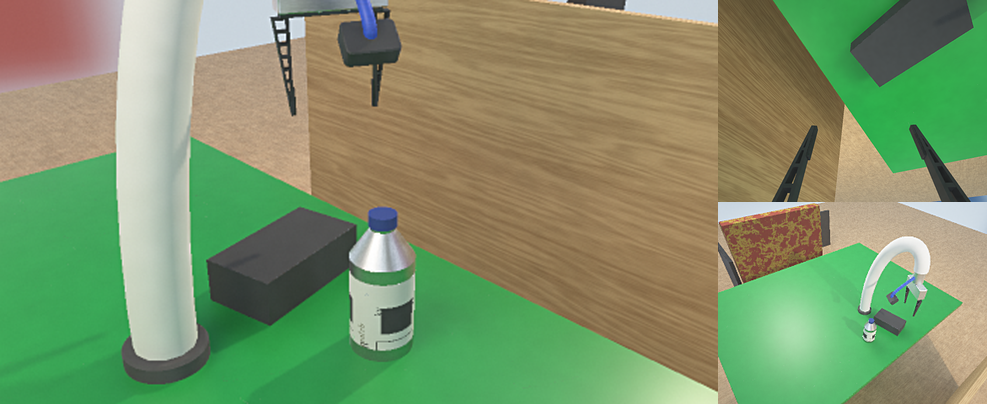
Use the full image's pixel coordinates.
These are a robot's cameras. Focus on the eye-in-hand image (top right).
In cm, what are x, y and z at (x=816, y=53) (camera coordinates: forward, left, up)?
(29.9, 8.0, 10.5)

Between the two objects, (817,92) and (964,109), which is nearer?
(964,109)

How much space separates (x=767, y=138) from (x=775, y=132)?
0.121 feet

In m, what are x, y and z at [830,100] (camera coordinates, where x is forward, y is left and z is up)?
(1.043, 0.170, 0.002)

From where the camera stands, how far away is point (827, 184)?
26.93 inches

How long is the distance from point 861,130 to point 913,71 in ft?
4.863

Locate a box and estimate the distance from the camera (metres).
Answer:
[909,36], 0.221 metres

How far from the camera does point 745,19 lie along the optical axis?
1.904 feet

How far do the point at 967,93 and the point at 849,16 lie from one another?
1.162 feet

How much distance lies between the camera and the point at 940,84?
341 millimetres

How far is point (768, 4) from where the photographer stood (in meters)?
0.761

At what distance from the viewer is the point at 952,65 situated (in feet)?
1.016

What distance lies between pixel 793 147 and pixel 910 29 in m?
0.581

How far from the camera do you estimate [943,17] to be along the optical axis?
0.204m

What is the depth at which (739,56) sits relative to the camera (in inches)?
19.51

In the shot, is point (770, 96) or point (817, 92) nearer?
point (770, 96)

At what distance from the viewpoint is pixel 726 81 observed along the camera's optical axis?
42.6 cm

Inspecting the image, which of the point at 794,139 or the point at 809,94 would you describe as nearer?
the point at 794,139
